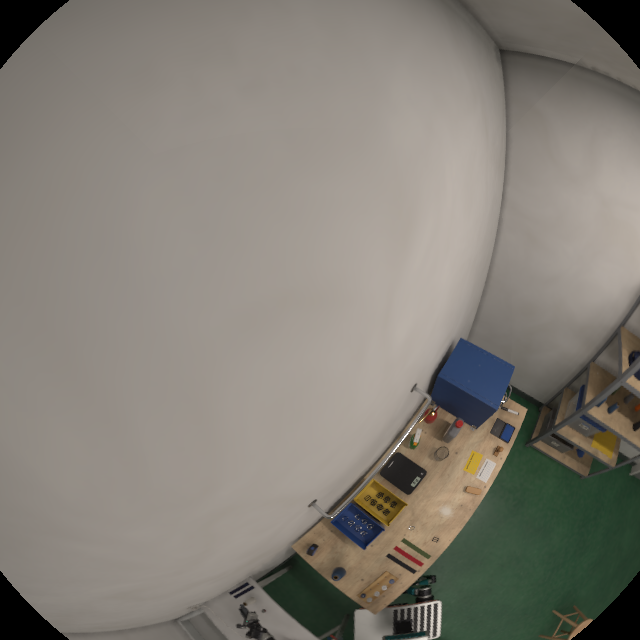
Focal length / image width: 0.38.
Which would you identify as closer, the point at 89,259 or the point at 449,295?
the point at 89,259

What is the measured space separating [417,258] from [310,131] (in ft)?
1.050

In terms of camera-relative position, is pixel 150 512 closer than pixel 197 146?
No

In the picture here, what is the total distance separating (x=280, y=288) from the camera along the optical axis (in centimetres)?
22.6

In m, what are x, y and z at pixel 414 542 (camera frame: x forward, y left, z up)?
(0.826, -0.489, -1.150)

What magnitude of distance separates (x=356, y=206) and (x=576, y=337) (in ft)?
6.581

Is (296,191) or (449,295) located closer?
(296,191)

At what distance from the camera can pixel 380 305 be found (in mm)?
387

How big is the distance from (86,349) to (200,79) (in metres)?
0.198

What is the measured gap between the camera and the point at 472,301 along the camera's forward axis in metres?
1.291

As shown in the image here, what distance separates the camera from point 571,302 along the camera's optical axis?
1.001m

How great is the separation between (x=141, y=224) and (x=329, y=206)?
0.169m

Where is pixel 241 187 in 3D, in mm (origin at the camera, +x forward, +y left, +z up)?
(155, 58, 97)

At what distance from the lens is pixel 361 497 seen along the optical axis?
1074 millimetres

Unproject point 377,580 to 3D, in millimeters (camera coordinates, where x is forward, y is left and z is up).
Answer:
(713, -294, -1330)

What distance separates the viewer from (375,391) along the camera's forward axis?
0.565 meters

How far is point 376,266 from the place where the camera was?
0.329 meters

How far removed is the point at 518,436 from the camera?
1619mm

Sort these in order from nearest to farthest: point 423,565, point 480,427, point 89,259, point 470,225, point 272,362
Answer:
1. point 89,259
2. point 272,362
3. point 470,225
4. point 423,565
5. point 480,427

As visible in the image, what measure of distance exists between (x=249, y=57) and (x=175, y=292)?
18.7cm

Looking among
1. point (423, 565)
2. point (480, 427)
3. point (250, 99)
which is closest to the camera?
point (250, 99)

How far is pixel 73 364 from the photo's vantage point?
0.108 meters

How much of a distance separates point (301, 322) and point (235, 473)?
252 millimetres
